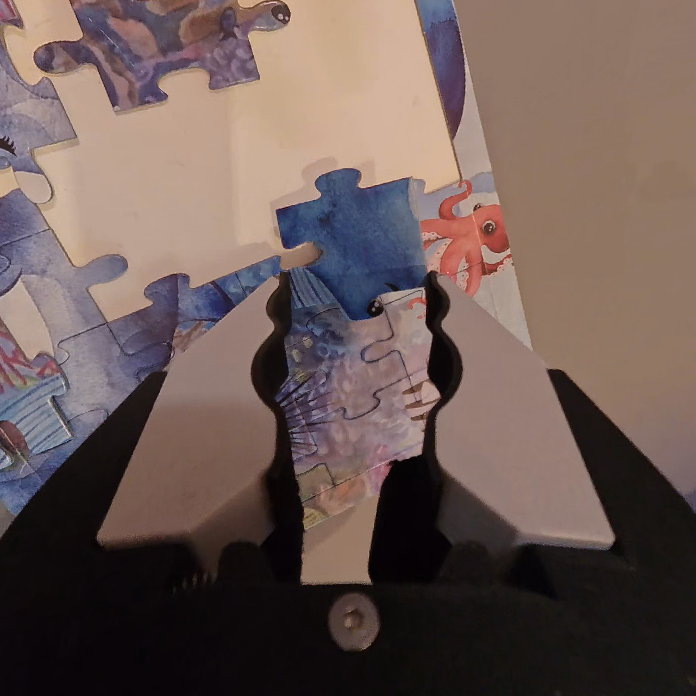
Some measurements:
The point at (55, 255) and the point at (691, 224): which is further from the camera? Answer in JSON.
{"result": "point at (691, 224)"}

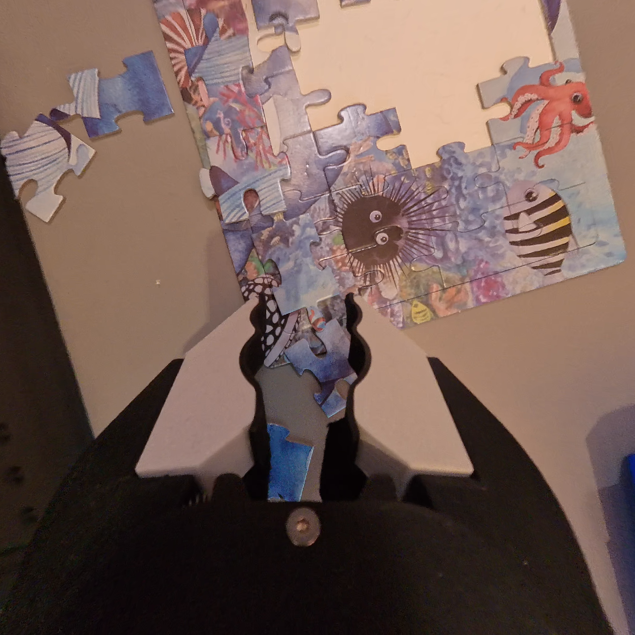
The point at (164, 421) and the point at (563, 451): which is further from the camera? Answer in JSON.
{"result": "point at (563, 451)"}

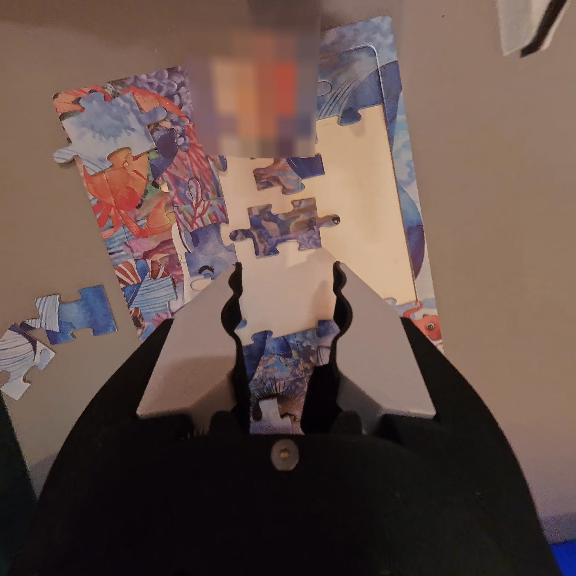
The point at (463, 404) and the point at (324, 313): which is further from the camera? Answer in JSON.
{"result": "point at (324, 313)"}

